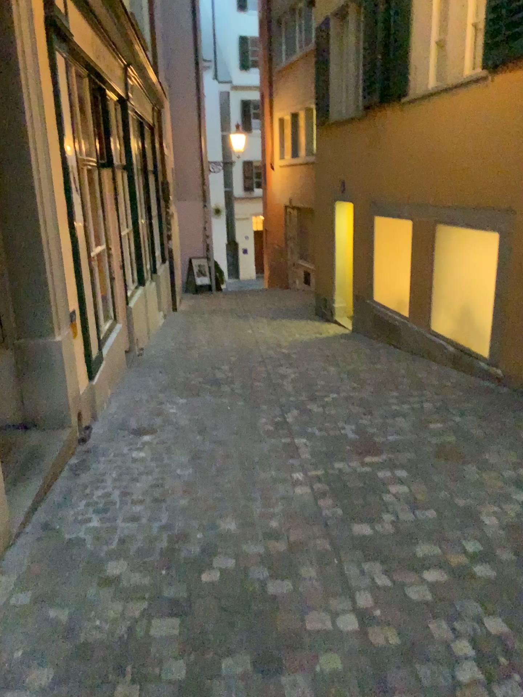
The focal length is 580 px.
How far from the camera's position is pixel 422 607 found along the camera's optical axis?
2090 millimetres

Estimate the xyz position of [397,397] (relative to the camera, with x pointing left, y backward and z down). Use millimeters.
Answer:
(-1101, -4625, 455)

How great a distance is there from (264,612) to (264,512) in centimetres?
75

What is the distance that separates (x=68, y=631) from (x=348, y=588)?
1.01 metres

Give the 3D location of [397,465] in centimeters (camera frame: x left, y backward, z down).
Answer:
(-81, -340, 73)

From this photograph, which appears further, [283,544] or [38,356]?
[38,356]

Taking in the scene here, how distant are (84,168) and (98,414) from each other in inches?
71.9

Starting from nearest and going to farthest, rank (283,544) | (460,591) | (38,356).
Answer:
(460,591), (283,544), (38,356)

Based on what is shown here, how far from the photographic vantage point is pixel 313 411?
14.5 ft

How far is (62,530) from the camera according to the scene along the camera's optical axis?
8.56ft

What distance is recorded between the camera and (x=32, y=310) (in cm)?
347

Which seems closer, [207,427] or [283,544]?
[283,544]

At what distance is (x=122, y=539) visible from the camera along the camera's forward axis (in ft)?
8.36

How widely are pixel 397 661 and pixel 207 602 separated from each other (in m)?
0.69

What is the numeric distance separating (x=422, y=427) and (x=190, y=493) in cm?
180

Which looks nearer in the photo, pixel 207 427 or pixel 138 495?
pixel 138 495

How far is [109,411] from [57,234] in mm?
1426

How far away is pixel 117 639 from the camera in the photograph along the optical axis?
189 centimetres

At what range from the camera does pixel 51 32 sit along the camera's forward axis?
3.67 m

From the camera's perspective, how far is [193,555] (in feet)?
7.89

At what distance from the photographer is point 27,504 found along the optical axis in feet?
9.32

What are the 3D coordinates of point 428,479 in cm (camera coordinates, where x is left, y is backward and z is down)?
(-93, -319, 77)

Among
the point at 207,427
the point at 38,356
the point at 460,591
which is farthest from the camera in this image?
the point at 207,427
